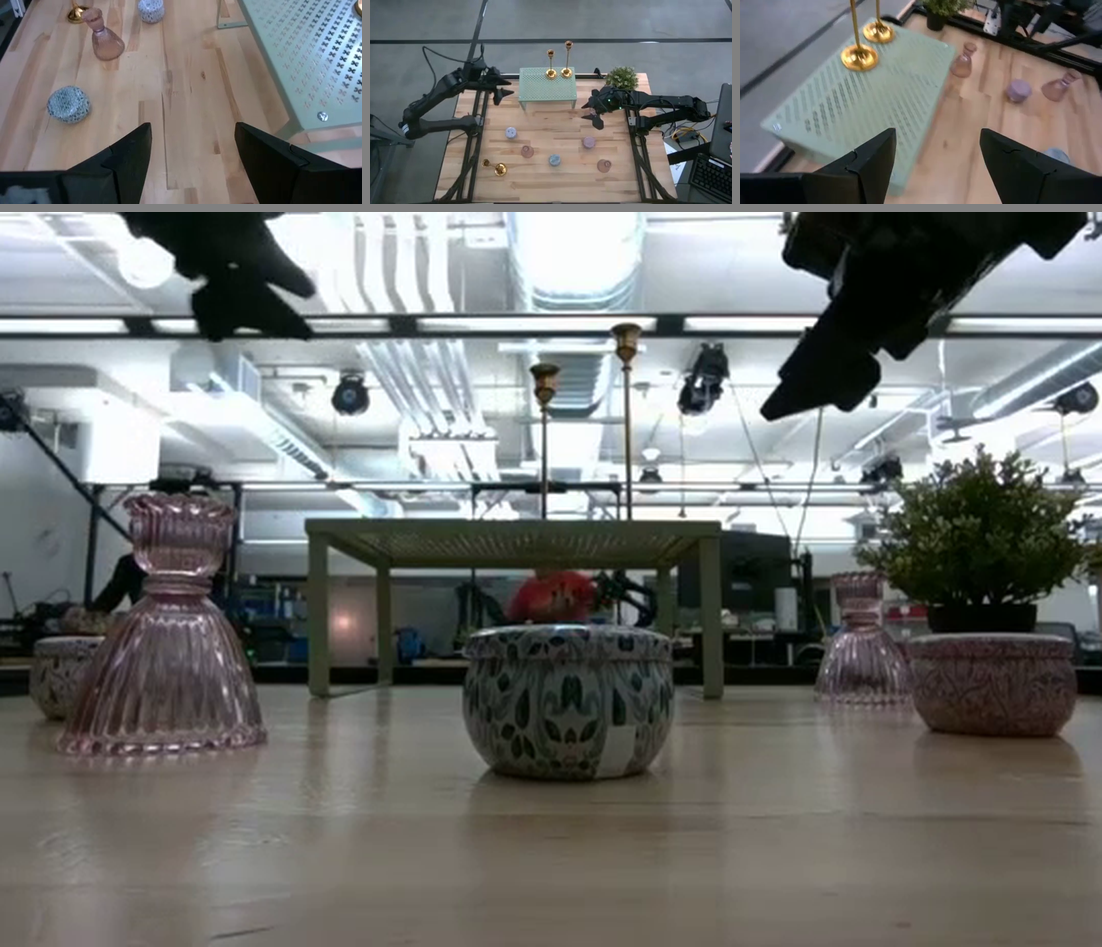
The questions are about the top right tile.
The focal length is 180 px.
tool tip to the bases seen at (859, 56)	0.282 m
